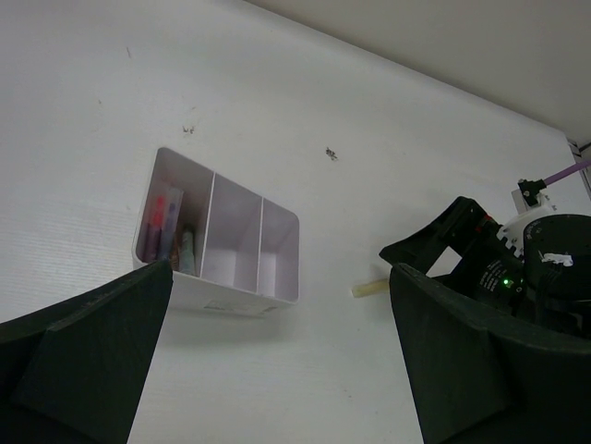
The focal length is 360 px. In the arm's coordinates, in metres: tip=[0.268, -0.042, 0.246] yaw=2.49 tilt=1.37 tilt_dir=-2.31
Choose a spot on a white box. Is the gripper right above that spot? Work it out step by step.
White box: at (247, 236)
Where the gripper would land: (191, 348)
Error right in the picture ≈ 0.034 m
Error up in the picture ≈ 0.104 m
Picture right, in the arm's axes = (cos(yaw), sin(yaw)) = (cos(2.49), sin(2.49)) = (-0.795, 0.606)
Picture up, in the arm's axes = (-sin(yaw), cos(yaw)) = (-0.606, -0.795)
Move = error right × picture right + error up × picture up = 0.034 × (-0.795, 0.606) + 0.104 × (-0.606, -0.795) = (-0.090, -0.062) m
Goal = tip + move = (0.268, -0.042) + (-0.090, -0.062) = (0.178, -0.104) m
Distance to move = √((-0.090)² + (-0.062)²) = 0.109 m
Lined up (within 0.02 m)? 0.109 ≥ 0.02, so no
